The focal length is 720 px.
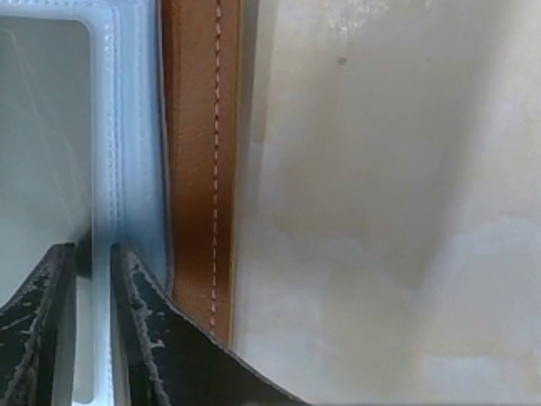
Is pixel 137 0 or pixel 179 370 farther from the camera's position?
pixel 137 0

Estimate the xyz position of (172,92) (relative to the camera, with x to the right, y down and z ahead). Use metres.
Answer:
(-0.018, -0.021, 0.134)

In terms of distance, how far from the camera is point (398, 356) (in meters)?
0.144

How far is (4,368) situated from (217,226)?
0.219 ft

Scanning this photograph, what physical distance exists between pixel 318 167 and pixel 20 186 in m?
0.062

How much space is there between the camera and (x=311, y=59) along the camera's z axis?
0.131 m

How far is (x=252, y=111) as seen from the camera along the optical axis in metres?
0.137

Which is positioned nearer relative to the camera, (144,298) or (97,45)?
(144,298)

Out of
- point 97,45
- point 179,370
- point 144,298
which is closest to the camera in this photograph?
point 179,370

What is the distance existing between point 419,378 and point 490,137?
0.047 meters

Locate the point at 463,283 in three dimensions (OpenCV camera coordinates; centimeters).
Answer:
(3.2, 1.4, 13.6)

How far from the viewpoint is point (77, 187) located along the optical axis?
0.470 feet

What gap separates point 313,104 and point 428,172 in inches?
0.89

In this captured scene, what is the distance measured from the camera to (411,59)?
127mm

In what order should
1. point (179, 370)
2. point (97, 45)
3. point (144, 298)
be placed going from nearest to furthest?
1. point (179, 370)
2. point (144, 298)
3. point (97, 45)

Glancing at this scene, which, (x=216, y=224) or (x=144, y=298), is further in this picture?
(x=216, y=224)

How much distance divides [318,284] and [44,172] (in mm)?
59

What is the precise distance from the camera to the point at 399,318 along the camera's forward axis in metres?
0.141

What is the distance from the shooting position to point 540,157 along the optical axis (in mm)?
126

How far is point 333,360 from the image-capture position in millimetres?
148

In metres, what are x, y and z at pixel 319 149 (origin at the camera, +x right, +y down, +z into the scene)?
(0.008, -0.010, 0.136)

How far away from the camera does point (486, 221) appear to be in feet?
0.432

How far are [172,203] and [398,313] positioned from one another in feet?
0.151
